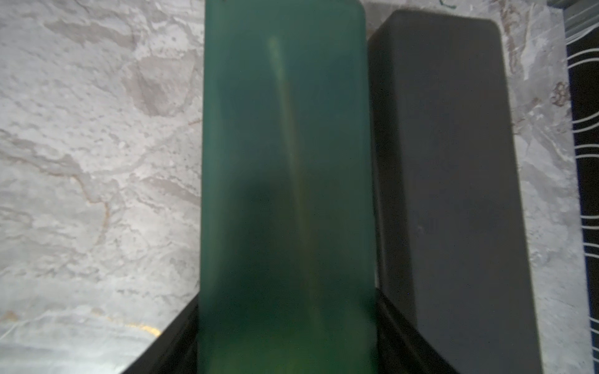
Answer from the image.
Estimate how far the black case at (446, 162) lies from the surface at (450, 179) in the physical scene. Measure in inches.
approx 0.3 in
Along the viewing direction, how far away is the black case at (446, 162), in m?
I'd say 0.098 m.
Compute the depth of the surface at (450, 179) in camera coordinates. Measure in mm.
Depth: 98 mm.
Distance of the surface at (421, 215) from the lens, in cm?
Around 9.5 cm.
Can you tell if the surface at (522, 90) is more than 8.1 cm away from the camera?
yes
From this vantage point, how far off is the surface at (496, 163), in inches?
I'd estimate 4.1 in.
